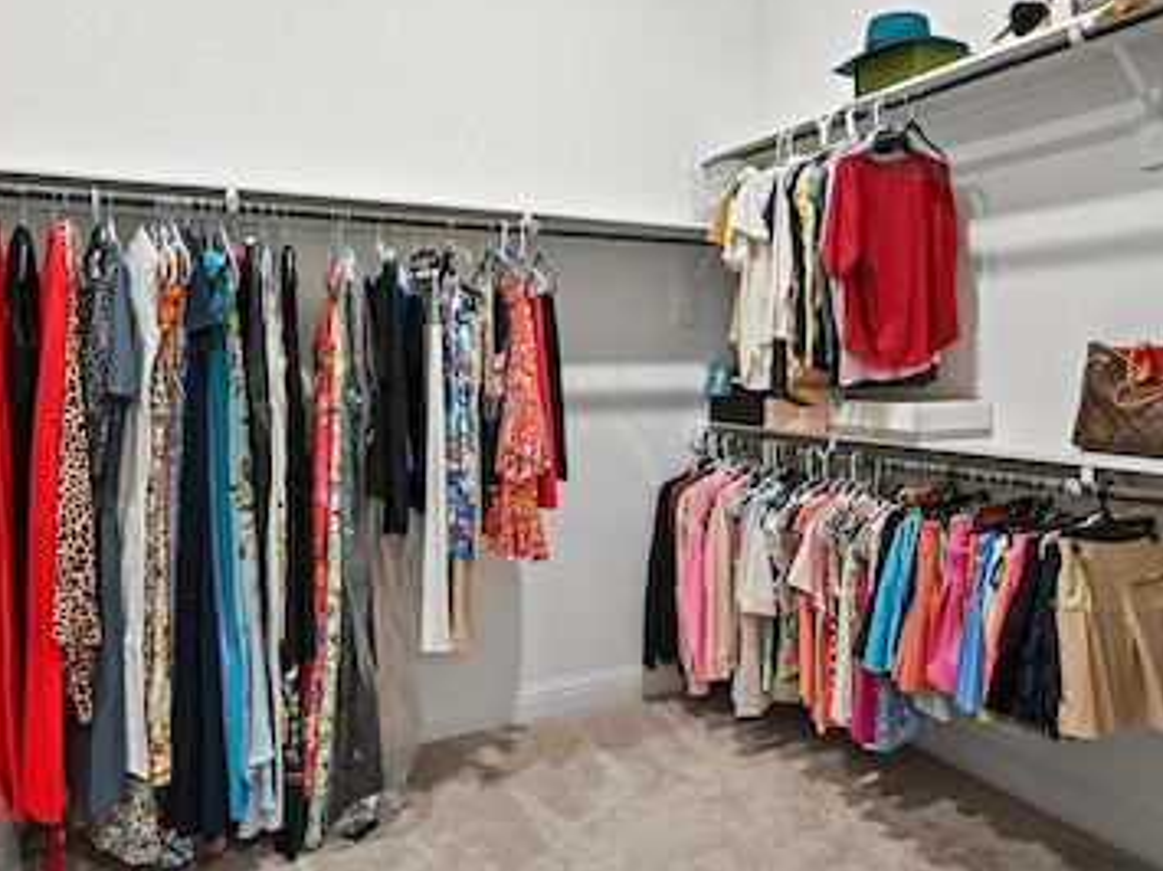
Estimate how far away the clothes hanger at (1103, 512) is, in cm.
183.2
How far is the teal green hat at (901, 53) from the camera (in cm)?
227.7
